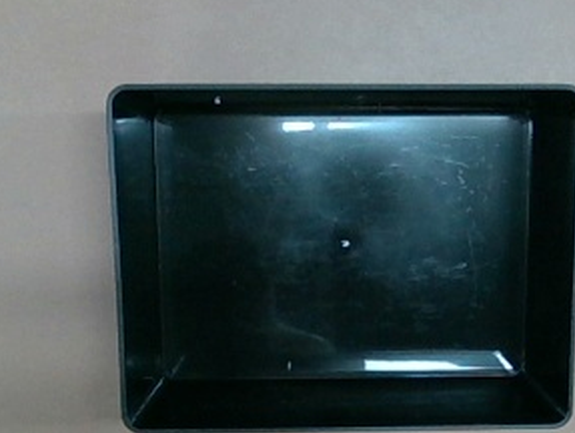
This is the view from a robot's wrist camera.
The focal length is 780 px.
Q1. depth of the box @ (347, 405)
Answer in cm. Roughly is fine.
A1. 58 cm.

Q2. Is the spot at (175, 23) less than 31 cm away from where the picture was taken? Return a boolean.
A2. False

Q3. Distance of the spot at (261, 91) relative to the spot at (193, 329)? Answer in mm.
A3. 222 mm.

